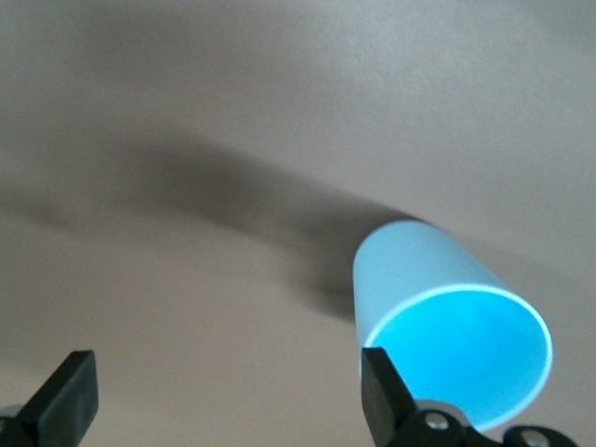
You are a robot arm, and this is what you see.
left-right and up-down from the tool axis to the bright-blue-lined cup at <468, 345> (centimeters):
11.1 to the right; 2.0 down
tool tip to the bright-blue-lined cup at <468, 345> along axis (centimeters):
4.8
